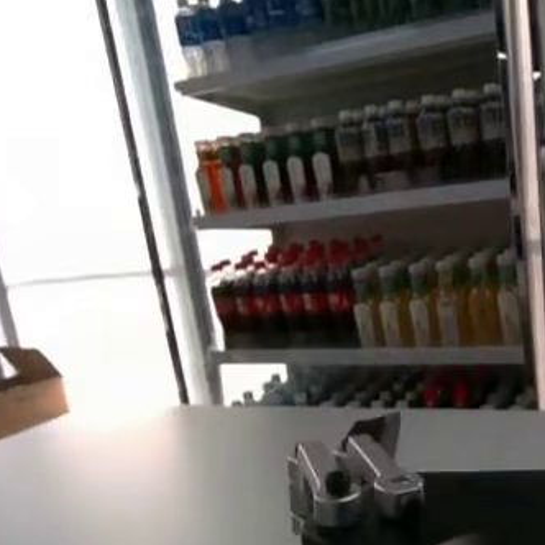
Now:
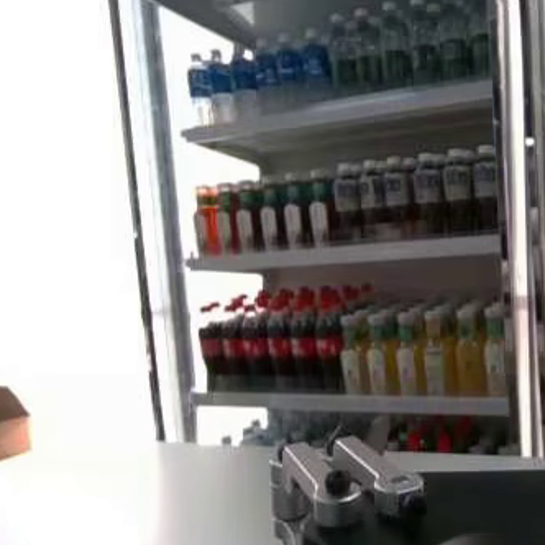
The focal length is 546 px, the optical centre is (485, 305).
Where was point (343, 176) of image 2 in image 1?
[345, 124]
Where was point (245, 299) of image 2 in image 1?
[255, 256]
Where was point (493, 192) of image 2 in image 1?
[500, 134]
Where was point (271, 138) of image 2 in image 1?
[269, 87]
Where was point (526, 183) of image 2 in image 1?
[535, 120]
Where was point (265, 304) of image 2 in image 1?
[275, 260]
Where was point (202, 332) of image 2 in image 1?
[215, 291]
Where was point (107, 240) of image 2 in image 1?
[116, 200]
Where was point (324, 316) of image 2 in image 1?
[334, 269]
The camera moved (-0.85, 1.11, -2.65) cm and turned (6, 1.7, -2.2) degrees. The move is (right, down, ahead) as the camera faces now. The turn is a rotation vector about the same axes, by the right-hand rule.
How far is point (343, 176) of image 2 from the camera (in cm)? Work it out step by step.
Same point in image 1: (345, 124)
Lens distortion: small
With the camera's turn undone = (345, 124) rotated by (-6, -1.7, 2.2) degrees = (338, 179)
Shift in x = 338 - 343 = -5 px, too small to triangulate
Depth ~ 133.3 cm
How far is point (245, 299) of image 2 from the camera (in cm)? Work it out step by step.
Same point in image 1: (255, 256)
Lens distortion: small
With the camera's turn undone = (255, 256) rotated by (-6, -1.7, 2.2) degrees = (238, 304)
Shift in x = 238 - 245 = -7 px, too small to triangulate
Depth ~ 152.3 cm
